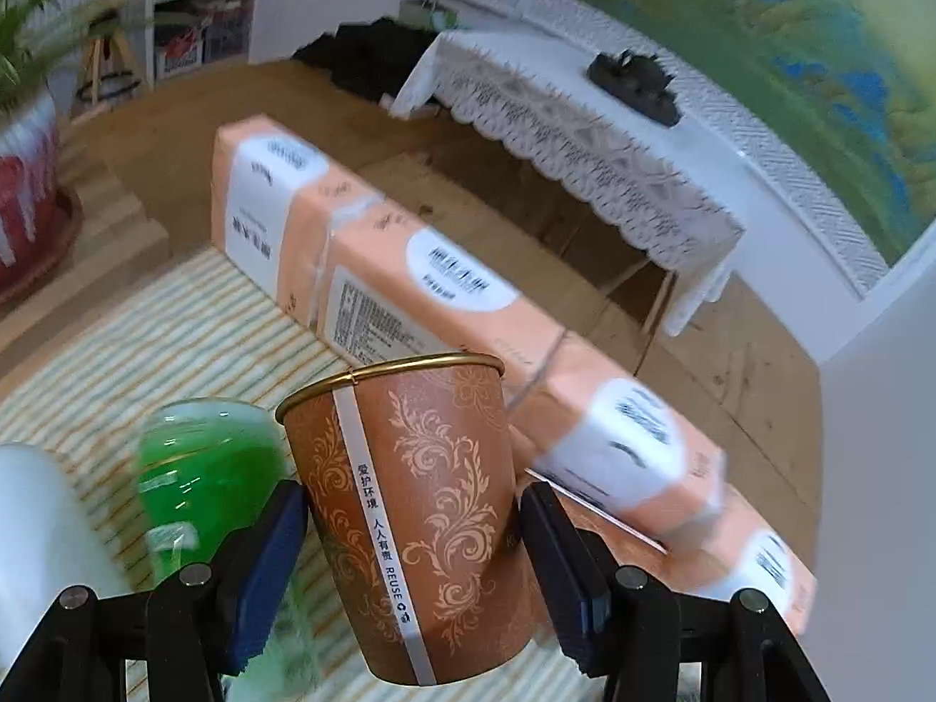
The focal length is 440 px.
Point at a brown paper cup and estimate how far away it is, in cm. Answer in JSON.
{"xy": [400, 448], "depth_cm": 9.9}
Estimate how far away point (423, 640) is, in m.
0.097
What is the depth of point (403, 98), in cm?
81.8
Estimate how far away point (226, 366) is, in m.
0.233
